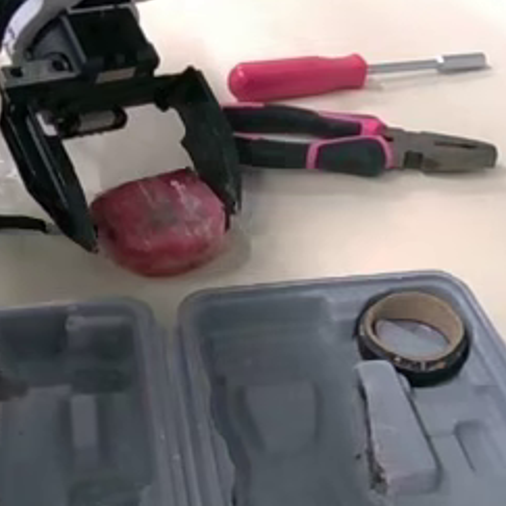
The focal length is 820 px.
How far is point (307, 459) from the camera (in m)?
0.276
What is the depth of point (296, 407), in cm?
29.3
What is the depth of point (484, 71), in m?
0.514
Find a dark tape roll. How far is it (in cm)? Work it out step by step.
Position in the image: (405, 305)
Endpoints: (369, 306), (461, 362)
Span in pixels = sqrt((461 - 369)**2 + (362 - 306)**2) = 108 px
Physical span ~ 4.2 cm
Depth = focal length * physical span / span in pixels = 820 * 4.2 / 108 = 31.9 cm
